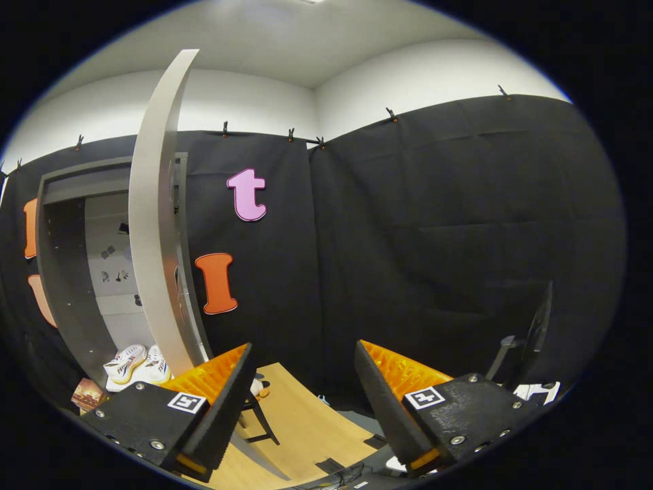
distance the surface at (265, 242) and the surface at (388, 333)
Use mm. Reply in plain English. Close to 765 millimetres.
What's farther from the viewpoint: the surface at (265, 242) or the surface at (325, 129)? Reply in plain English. The surface at (325, 129).
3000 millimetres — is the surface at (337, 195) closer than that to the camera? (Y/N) Y
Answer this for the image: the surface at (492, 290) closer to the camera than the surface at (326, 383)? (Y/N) Y
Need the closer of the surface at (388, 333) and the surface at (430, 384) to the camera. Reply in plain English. The surface at (430, 384) is closer to the camera.
